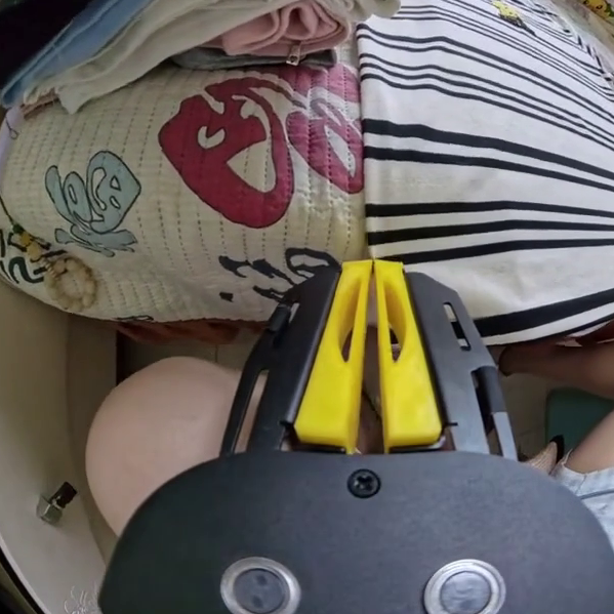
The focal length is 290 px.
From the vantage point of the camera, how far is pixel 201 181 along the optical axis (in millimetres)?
170

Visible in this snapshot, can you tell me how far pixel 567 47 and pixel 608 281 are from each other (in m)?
0.538

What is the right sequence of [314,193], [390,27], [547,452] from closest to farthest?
[314,193], [390,27], [547,452]

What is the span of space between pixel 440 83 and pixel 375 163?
131 mm

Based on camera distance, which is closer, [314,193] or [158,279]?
[314,193]

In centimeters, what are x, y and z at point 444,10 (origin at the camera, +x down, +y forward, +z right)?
(-38.9, 21.7, 16.1)

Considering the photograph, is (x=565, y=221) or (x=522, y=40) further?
(x=522, y=40)

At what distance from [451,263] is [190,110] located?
0.702ft

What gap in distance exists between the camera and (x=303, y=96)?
0.192 meters

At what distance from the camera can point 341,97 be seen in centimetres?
19.3

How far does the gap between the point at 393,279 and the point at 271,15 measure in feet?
0.632

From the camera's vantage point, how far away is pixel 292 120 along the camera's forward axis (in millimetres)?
184

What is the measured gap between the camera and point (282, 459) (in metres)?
0.058

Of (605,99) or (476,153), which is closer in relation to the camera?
(476,153)

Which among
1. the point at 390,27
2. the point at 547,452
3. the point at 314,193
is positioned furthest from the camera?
the point at 547,452

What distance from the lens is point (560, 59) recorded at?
0.773ft

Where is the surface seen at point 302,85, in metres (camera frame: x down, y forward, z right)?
(-0.179, 0.194, -0.012)

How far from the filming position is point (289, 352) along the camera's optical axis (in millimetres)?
85

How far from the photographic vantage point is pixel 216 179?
17.1cm

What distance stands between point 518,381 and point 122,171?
972 mm

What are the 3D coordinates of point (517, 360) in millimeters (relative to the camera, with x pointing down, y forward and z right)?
(165, 633, 545)

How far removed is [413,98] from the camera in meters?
0.189

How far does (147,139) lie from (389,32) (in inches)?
10.77
